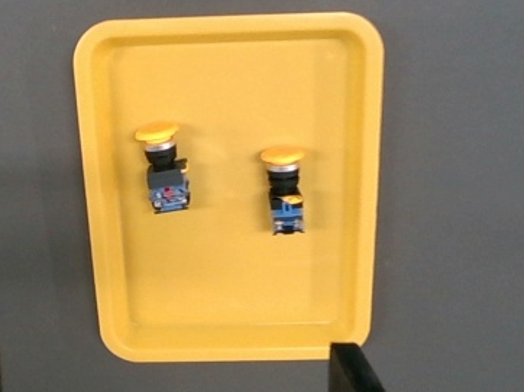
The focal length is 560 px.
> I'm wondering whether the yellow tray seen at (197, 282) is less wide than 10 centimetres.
Nope
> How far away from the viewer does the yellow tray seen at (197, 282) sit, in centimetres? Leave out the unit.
57.0
